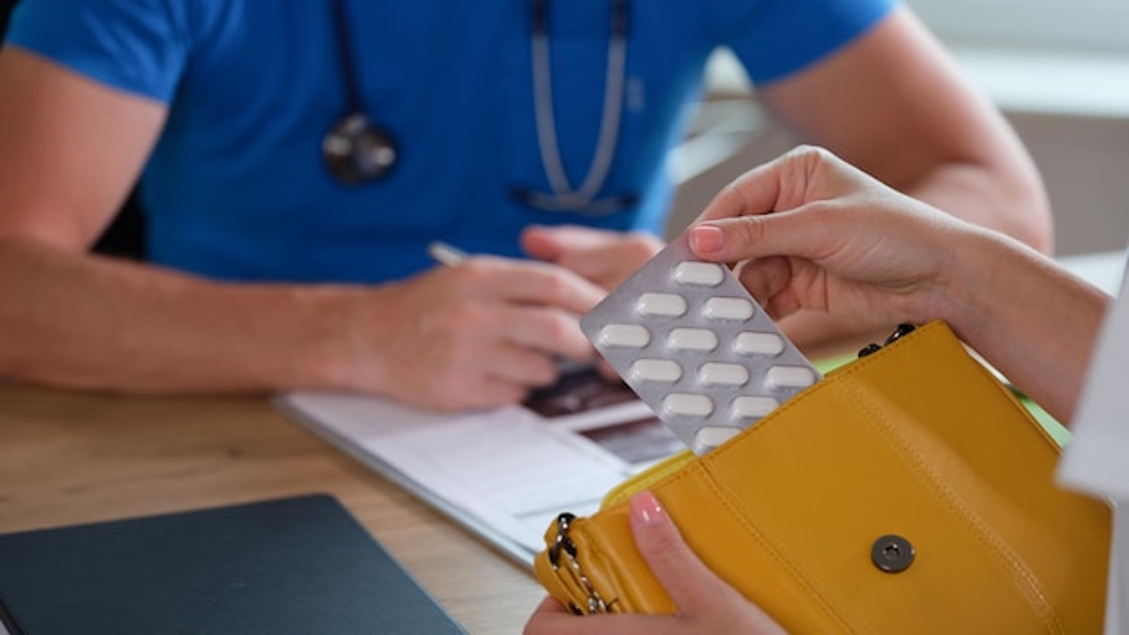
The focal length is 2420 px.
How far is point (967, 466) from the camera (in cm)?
96.0
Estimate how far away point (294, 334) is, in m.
1.286
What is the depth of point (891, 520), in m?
0.940
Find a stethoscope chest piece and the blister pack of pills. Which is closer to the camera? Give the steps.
Stethoscope chest piece: at (357, 150), depth ≈ 146.9 cm
Blister pack of pills: at (697, 347), depth ≈ 97.9 cm
Comparison: 97.9 < 146.9
Answer: blister pack of pills
